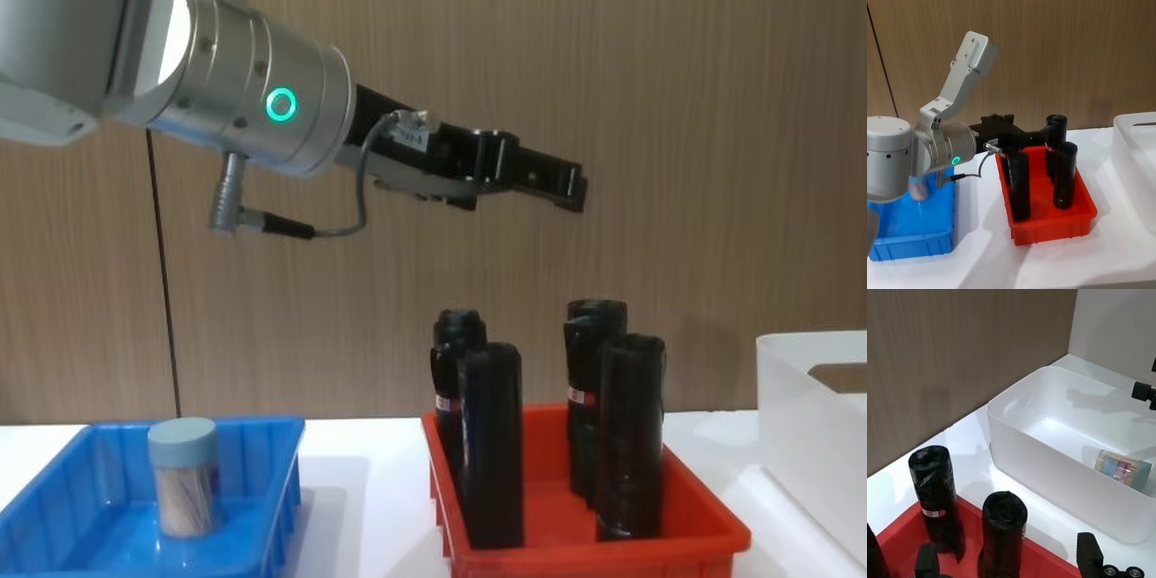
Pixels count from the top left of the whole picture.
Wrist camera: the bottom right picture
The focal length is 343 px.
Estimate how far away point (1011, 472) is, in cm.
56.4
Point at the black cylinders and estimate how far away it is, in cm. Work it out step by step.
Pixel: (1002, 541)
Endpoints: (982, 544), (1021, 548)
Apparent size = √((1021 - 982)² + (548 - 544)²) = 39 px
Real size ≈ 3.9 cm
Depth = focal length · real size / apparent size = 343 · 3.9 / 39 = 34.3 cm
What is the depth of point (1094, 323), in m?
0.810
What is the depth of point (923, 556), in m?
0.172
